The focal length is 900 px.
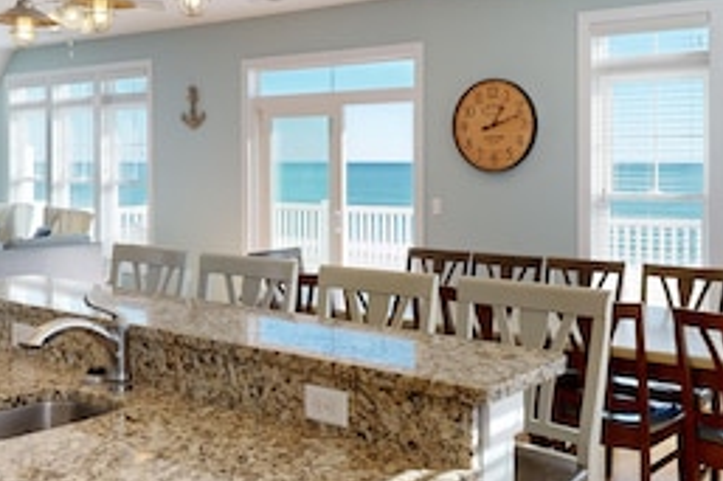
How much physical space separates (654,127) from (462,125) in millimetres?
1316

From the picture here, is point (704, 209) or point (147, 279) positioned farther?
point (704, 209)

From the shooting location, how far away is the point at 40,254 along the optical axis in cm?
684

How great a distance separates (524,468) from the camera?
2.34 m

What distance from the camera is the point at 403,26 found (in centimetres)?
667

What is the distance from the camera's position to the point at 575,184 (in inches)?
231

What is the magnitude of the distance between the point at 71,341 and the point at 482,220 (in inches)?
165

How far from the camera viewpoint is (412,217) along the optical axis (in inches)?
269

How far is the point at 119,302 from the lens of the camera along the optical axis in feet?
8.75

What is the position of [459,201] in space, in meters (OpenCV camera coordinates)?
(0.68, -0.29, 6.46)

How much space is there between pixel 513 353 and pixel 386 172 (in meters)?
4.94

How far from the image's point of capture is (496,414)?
5.97ft

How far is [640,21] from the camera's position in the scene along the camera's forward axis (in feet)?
18.2

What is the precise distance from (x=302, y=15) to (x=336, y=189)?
146 cm

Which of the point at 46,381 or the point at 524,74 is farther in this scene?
the point at 524,74

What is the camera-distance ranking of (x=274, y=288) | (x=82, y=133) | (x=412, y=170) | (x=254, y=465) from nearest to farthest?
(x=254, y=465) < (x=274, y=288) < (x=412, y=170) < (x=82, y=133)

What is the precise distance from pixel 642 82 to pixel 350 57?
7.63 ft

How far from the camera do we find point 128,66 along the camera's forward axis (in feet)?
27.8

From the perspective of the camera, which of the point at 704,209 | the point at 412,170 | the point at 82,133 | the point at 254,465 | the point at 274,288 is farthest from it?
the point at 82,133

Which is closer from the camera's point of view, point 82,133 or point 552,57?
point 552,57

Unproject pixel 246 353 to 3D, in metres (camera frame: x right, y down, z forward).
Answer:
(-0.27, 0.25, 2.08)

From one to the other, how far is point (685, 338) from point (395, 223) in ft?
12.0

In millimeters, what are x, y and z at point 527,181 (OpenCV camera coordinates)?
(1090, -408, 6090)
